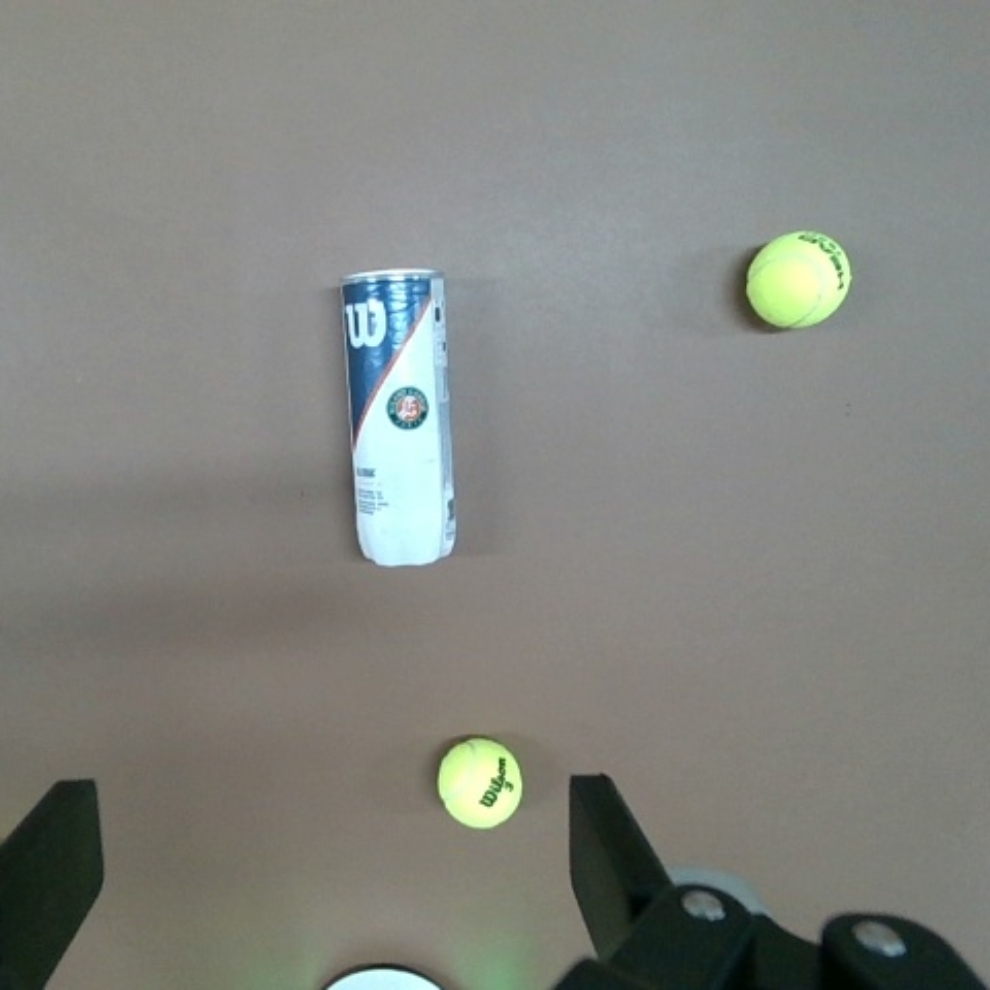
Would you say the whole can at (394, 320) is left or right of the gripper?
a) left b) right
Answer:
b
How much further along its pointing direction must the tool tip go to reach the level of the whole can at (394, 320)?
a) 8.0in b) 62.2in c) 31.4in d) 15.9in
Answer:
d
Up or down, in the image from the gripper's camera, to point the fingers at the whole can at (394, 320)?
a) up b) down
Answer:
a
